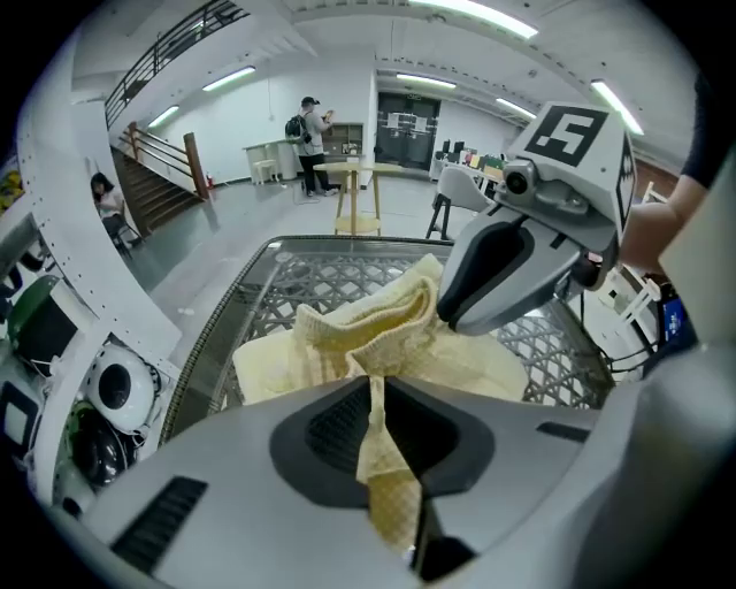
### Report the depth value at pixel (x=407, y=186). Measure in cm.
Approx. 359.4 cm.

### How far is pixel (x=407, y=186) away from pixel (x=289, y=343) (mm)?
Approx. 4352 mm.

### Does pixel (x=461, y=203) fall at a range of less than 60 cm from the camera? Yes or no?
No.

